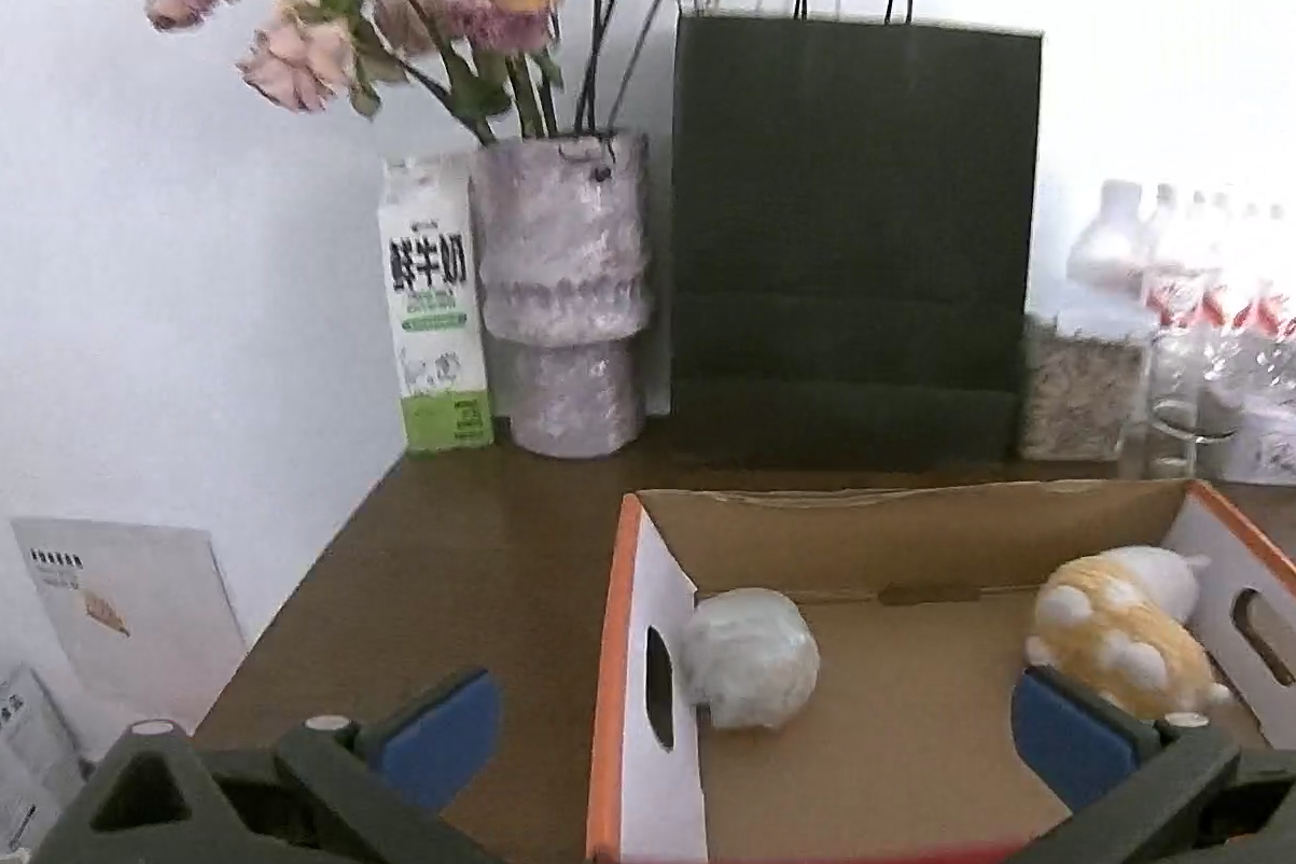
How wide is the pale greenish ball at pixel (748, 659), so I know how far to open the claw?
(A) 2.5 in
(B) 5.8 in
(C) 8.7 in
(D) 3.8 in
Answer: (A)
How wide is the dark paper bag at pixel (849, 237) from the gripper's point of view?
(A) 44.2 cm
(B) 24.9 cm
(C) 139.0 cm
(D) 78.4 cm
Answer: (B)
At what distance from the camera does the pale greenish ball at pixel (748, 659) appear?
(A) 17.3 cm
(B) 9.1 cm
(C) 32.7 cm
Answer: (C)
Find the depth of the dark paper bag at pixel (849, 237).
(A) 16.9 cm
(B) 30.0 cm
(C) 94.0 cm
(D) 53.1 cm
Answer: (D)
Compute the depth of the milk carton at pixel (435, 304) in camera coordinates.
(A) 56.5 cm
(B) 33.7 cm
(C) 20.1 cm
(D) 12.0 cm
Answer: (A)
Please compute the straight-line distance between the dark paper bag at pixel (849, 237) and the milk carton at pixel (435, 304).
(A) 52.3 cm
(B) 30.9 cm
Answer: (B)
